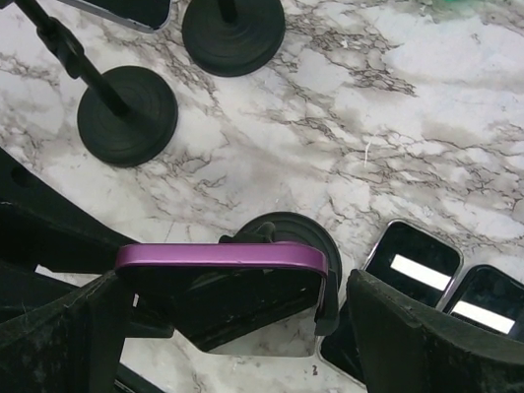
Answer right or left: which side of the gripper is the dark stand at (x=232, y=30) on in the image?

left

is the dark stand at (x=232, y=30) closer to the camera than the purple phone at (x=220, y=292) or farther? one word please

farther

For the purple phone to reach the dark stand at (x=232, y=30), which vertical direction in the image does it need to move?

up

